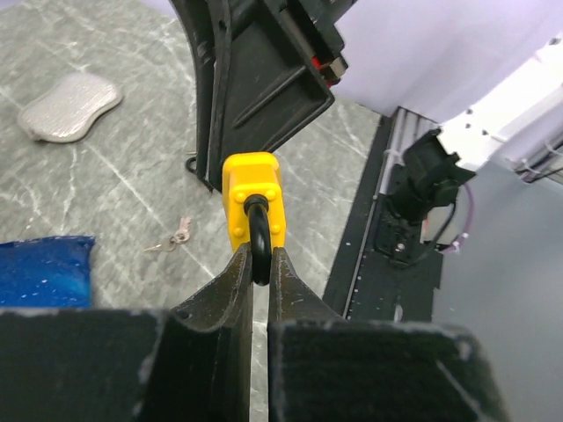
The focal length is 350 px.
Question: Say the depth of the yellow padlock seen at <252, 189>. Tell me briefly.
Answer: The camera is separated from the yellow padlock seen at <252, 189> by 6.0 inches.

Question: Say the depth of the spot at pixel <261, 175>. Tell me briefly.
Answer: The camera is separated from the spot at pixel <261, 175> by 6.2 inches.

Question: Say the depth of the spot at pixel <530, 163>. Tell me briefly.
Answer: The camera is separated from the spot at pixel <530, 163> by 27.8 inches.

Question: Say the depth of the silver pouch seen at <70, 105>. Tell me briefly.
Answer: The camera is separated from the silver pouch seen at <70, 105> by 19.7 inches.

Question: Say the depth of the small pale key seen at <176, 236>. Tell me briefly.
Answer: The camera is separated from the small pale key seen at <176, 236> by 17.5 inches.

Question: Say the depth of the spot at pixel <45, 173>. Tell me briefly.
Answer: The camera is separated from the spot at pixel <45, 173> by 17.7 inches.

